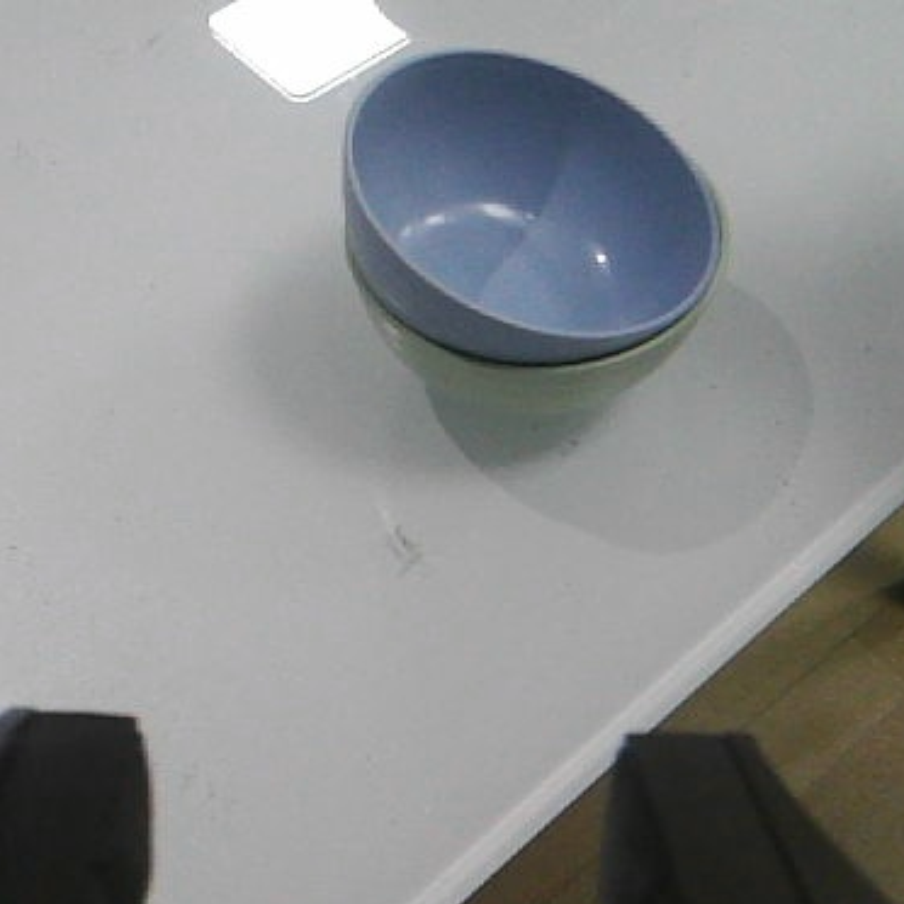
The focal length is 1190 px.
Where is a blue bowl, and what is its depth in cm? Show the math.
Position in the image: (528, 224)
Opposite edges: (346, 207), (715, 207)
Span in pixels = 715 - 346 = 369 px
True span: about 13.1 cm
Distance from the camera = focal length * true span / span in pixels = 1190 * 13.1 / 369 = 42.2 cm
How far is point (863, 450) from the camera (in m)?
0.427
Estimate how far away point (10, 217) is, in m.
0.514
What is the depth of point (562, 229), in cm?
46.0
